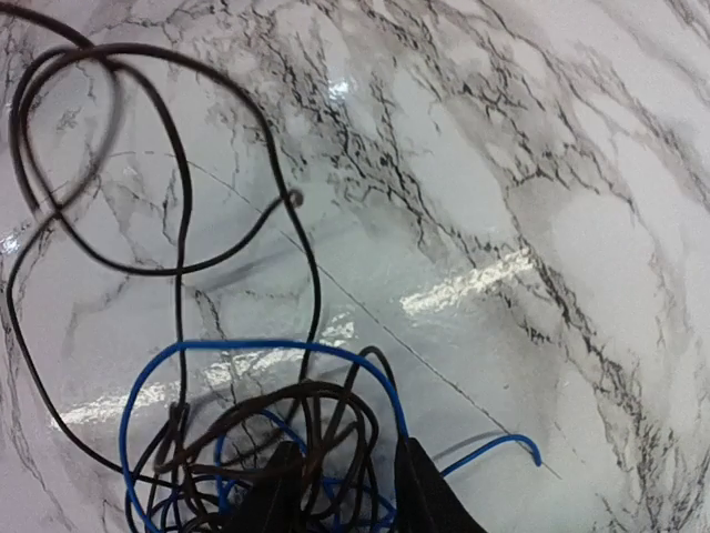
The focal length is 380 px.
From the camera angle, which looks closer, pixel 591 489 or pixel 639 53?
pixel 591 489

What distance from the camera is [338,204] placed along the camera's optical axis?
125 mm

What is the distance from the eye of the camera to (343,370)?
115 mm

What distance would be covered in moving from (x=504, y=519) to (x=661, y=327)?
0.09 metres

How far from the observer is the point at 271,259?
0.405ft

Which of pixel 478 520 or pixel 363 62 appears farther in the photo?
pixel 363 62

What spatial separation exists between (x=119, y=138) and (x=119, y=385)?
102 millimetres

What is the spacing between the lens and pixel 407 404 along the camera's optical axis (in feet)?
0.37

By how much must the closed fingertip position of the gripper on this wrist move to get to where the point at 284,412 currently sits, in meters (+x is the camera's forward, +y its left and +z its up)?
(0.020, 0.020, 0.005)

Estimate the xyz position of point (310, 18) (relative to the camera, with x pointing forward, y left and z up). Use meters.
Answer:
(0.141, 0.015, 0.106)

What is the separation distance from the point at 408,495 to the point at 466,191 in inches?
3.68

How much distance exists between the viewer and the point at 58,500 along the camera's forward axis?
11.4cm

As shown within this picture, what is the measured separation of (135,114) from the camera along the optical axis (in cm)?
14.1

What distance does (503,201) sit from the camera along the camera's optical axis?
120 millimetres

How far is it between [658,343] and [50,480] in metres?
0.26

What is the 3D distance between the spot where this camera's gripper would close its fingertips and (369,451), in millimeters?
18

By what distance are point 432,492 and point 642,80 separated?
0.607ft

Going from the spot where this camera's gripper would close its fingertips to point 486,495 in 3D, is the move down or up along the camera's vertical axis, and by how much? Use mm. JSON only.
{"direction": "down", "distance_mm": 24}

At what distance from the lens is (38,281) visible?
0.13 m

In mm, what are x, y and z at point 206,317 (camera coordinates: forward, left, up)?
(122, 47, -18)

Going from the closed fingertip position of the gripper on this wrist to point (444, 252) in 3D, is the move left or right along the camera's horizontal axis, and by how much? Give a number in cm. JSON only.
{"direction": "right", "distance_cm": 3.0}

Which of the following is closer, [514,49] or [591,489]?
[591,489]

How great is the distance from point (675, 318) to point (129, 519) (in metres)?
0.22

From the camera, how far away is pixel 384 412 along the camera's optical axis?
11.2cm

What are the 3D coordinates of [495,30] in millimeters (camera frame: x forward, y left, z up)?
(133, -63, 99)
